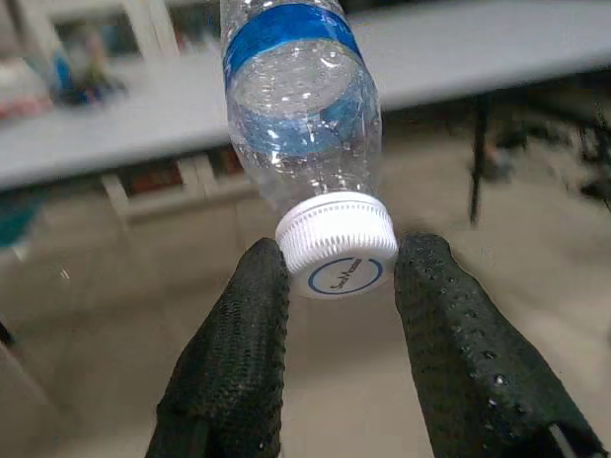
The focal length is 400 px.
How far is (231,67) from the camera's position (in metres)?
0.135

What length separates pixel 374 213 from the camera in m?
0.098

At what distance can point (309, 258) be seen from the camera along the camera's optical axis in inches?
3.68

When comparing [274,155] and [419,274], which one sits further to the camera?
[274,155]

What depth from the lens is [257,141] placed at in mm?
125

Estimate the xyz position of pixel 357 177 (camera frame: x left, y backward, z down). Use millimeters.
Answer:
(-15, -117, -15)

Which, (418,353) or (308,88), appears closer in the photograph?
(418,353)

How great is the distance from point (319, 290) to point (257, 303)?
40mm

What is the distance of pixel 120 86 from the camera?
630 mm

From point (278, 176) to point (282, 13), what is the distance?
2.28 inches

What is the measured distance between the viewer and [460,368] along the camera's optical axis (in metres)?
0.061

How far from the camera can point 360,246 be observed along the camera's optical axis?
0.298ft

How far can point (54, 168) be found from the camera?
1.407ft

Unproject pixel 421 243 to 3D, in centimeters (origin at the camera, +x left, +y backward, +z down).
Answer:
(-2.7, -9.2, 0.3)

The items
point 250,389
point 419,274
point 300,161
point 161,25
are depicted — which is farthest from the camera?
point 161,25

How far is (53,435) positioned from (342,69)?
1072mm

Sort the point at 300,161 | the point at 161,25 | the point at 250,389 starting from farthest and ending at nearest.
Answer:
the point at 161,25 > the point at 300,161 > the point at 250,389

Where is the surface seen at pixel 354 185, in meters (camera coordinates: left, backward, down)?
(-0.014, -0.115, -0.012)

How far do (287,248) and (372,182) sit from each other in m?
0.040

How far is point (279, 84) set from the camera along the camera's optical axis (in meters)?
0.125

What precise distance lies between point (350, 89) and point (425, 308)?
0.253ft

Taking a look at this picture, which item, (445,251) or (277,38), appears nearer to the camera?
(445,251)

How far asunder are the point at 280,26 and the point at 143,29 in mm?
1359
